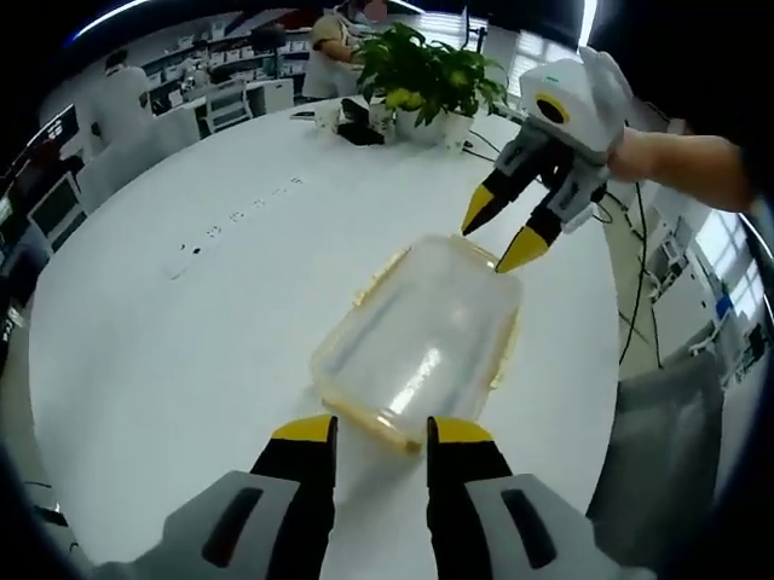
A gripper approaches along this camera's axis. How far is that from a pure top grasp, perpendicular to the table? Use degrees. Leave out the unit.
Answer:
38
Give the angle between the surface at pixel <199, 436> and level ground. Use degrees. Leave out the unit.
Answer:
0
